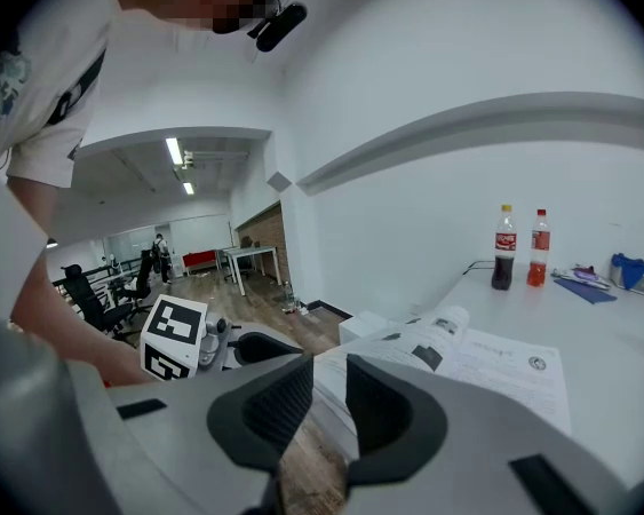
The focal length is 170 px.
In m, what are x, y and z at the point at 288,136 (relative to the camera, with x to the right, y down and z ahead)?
(-0.381, -1.384, 1.770)

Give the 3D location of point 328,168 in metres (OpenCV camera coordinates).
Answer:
(0.059, -0.802, 1.484)

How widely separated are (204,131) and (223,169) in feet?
11.706

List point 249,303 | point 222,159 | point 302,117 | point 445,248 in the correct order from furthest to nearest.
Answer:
point 222,159 → point 249,303 → point 302,117 → point 445,248

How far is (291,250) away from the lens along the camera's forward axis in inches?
85.36

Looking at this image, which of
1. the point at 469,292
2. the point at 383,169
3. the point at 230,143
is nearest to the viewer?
the point at 469,292

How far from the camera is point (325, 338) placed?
150.2 cm

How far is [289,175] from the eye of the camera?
1824mm

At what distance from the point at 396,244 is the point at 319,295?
4.157 feet

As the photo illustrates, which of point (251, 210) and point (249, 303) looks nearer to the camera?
point (249, 303)

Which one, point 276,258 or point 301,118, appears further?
point 276,258

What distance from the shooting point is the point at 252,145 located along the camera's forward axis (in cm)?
315.1

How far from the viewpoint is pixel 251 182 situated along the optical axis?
3486 mm

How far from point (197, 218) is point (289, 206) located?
5173 mm

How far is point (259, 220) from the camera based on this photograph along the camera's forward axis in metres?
3.757

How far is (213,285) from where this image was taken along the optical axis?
384.2 cm

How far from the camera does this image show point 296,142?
1.693 m

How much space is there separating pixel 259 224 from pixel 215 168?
2.461 meters

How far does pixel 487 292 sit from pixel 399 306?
878mm

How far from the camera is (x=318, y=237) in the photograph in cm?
196.2

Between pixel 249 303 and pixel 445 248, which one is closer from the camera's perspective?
pixel 445 248

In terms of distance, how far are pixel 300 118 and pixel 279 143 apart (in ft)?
1.150

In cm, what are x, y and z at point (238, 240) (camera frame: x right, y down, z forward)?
(-290.2, -60.2, 572.0)
